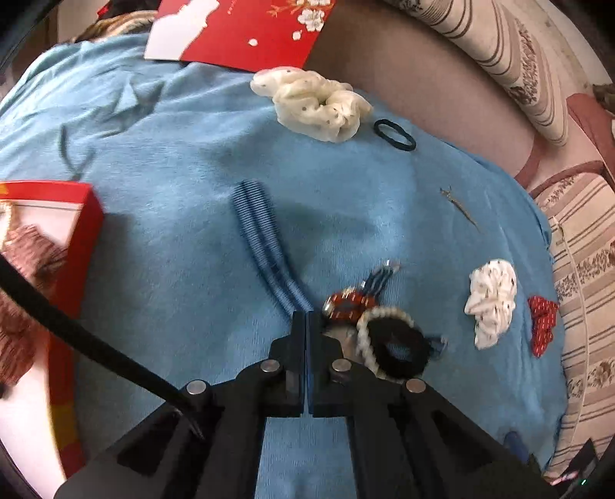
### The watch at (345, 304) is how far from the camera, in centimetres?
It's roughly 13.2 centimetres from the lens.

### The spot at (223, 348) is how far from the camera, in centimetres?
It's roughly 11.2 centimetres from the lens.

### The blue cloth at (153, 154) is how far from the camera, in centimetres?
It's roughly 13.5 centimetres from the lens.

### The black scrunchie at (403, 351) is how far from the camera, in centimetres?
It's roughly 10.6 centimetres from the lens.

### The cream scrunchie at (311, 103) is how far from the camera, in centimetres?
It's roughly 18.4 centimetres from the lens.

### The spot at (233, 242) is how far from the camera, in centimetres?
It's roughly 13.1 centimetres from the lens.

